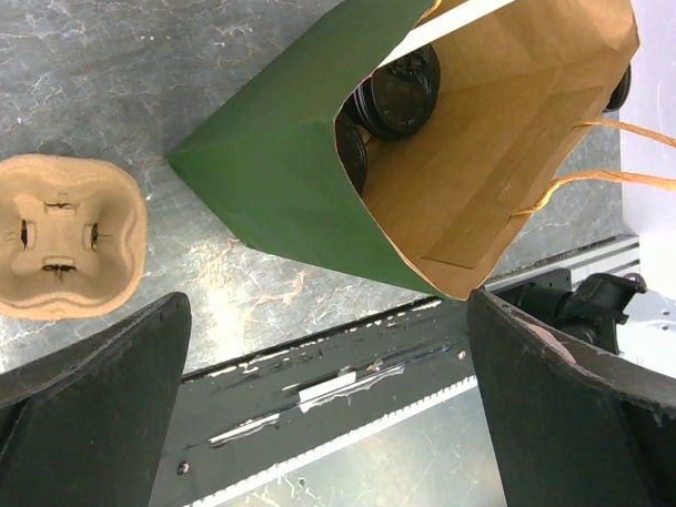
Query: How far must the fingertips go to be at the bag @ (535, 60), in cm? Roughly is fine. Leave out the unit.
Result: 29
